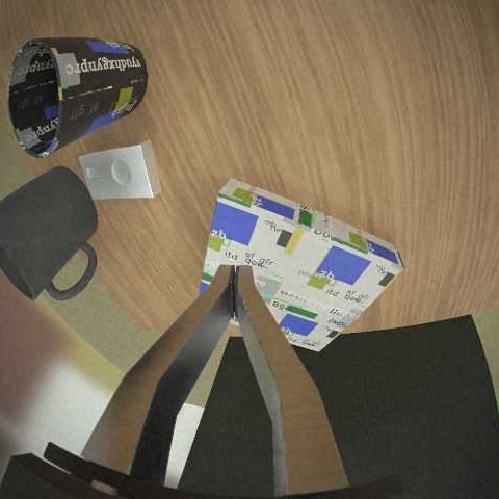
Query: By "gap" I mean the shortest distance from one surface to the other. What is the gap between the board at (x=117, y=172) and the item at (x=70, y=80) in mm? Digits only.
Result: 21
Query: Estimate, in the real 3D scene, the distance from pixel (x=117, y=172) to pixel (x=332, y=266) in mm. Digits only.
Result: 180
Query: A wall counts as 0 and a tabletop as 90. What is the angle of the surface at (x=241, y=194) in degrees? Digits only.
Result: 1
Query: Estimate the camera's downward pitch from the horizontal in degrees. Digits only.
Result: 49
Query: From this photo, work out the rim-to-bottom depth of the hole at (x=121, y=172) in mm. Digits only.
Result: 3
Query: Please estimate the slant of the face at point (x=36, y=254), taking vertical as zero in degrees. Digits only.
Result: 0
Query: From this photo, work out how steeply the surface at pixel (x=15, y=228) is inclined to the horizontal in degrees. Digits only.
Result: 90
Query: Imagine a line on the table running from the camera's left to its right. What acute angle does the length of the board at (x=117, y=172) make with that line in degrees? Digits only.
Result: 4
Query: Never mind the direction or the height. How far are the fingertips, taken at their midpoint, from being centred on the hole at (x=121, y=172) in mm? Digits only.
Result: 117
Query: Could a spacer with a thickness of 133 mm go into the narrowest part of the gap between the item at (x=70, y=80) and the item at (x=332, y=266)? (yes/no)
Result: no
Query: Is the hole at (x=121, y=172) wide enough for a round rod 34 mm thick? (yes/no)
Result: no
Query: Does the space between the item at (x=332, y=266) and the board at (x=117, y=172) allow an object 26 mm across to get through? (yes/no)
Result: yes
